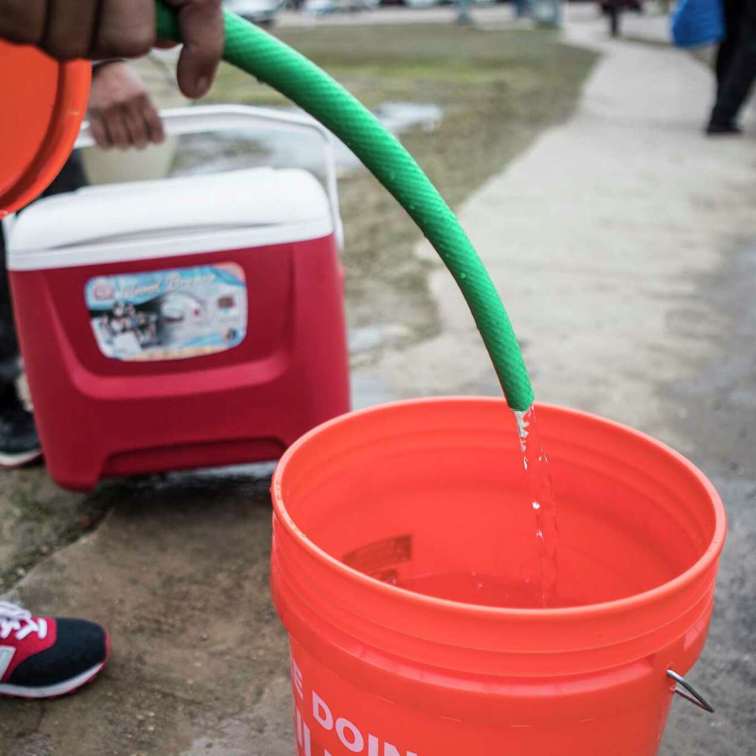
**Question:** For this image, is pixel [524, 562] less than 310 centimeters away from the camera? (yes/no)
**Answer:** yes

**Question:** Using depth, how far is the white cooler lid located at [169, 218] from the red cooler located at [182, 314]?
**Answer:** roughly 12.8 centimeters

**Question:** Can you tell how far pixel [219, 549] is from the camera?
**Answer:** Roughly 185.3 centimeters from the viewpoint.

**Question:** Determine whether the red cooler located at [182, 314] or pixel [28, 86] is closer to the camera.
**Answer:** The nearer one is pixel [28, 86].

